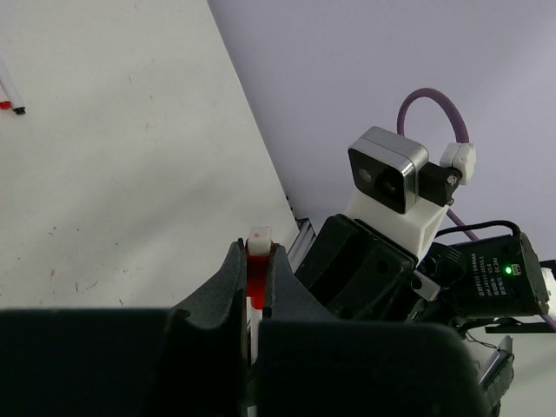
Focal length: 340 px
- the point at <59, 251> depth estimate: 31.9 centimetres
- est. distance the point at <479, 251> to the point at <279, 202>: 52.9 centimetres
- distance from the point at <361, 276> to the point at <201, 185>: 37.8 centimetres
- distance to the point at <279, 202> minus distance to the point at <150, 166>: 30.6 centimetres
- the point at <346, 219> depth estimate: 21.7 centimetres
- more distant of the point at <479, 251> / the point at <201, 185>: the point at <201, 185>
- camera depth of the point at <361, 276>: 19.1 centimetres
